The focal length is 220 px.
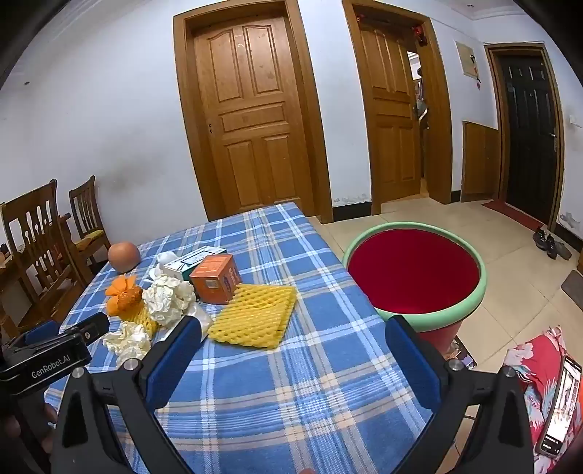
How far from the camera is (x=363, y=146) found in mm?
1532

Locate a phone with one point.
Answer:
[561, 405]

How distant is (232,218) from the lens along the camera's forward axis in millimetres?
540

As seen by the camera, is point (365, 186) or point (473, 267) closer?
point (473, 267)

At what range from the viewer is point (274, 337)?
0.648 feet

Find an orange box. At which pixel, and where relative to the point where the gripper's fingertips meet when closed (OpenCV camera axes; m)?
(217,279), offset (-0.087, -0.007, 0.117)

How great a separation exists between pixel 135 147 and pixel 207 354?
179.2cm

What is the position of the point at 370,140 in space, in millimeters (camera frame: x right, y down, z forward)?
(608, -879, 1516)

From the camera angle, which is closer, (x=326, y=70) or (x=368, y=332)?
(x=368, y=332)

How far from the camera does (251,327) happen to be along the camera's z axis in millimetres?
205

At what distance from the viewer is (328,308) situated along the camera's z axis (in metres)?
0.233

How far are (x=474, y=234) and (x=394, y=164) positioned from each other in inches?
41.46

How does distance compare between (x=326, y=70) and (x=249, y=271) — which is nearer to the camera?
(x=249, y=271)

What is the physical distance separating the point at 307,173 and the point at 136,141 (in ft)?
4.735

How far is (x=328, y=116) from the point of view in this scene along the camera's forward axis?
1.394 m

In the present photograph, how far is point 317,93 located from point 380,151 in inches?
33.31

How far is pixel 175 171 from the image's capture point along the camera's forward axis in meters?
1.427

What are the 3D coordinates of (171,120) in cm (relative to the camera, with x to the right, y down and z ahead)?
(-87.0, -95.9, 123.7)

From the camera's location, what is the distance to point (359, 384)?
0.152m
